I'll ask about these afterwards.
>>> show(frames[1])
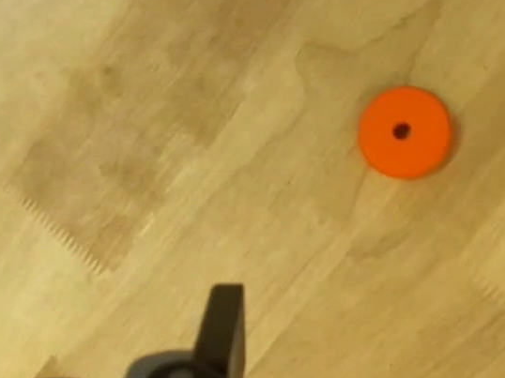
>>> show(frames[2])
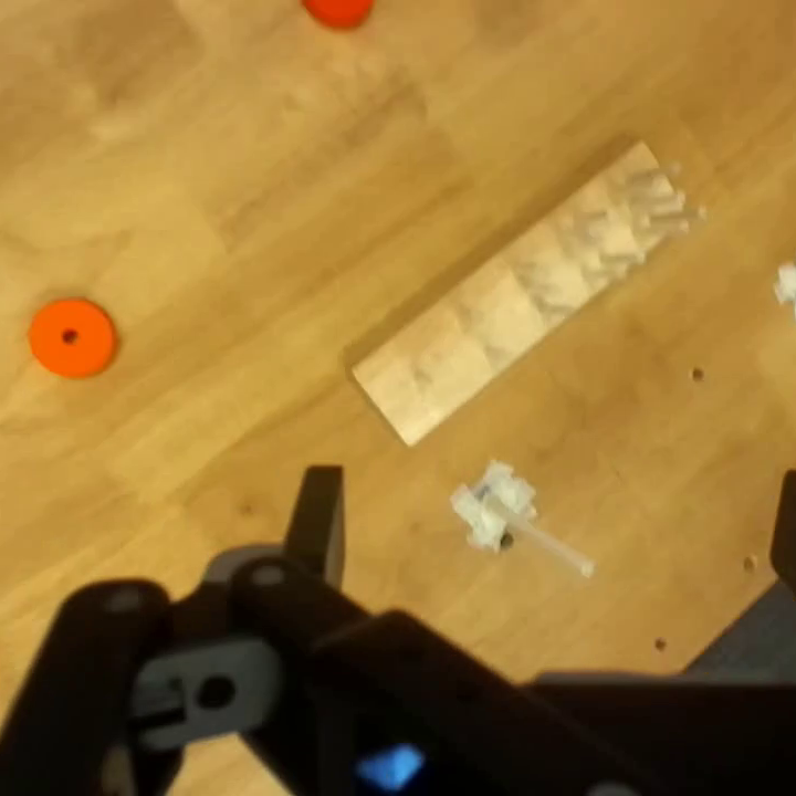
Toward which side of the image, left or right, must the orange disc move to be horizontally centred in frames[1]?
left

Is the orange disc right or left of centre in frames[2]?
left

